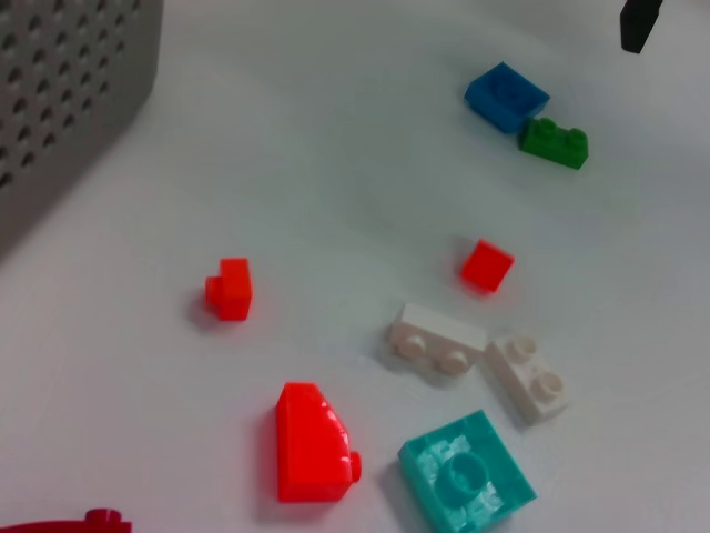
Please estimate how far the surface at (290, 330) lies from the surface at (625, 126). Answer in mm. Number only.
238
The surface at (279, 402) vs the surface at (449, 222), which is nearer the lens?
surface at (279, 402)
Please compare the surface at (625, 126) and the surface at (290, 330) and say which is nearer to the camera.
surface at (290, 330)
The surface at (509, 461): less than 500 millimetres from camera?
Yep
